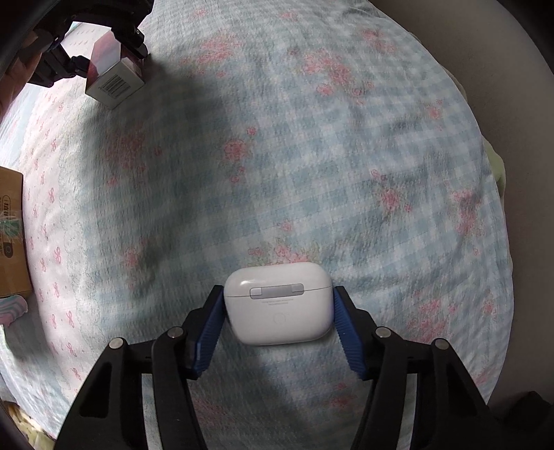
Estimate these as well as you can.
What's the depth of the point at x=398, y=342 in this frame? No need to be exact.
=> Depth: 65 mm.
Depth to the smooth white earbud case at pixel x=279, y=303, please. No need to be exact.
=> Maybe 100 mm.
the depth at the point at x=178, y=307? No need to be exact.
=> Approximately 117 mm.
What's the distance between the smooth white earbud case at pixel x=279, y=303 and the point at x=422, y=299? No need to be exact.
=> approx 100 mm
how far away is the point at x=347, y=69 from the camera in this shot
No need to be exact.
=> Depth: 120 mm.
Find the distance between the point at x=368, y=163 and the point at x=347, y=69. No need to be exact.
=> It's about 85 mm.
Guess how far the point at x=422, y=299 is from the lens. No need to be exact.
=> 116 mm.
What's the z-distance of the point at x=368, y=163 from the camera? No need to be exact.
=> 119 mm from the camera.
